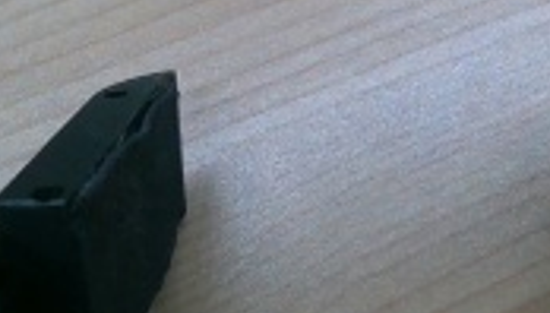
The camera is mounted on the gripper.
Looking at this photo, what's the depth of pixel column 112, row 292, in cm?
Approximately 7.4 centimetres.
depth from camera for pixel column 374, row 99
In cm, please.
Approximately 11.5 centimetres.
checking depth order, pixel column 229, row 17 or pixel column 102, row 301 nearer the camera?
Pixel column 102, row 301.
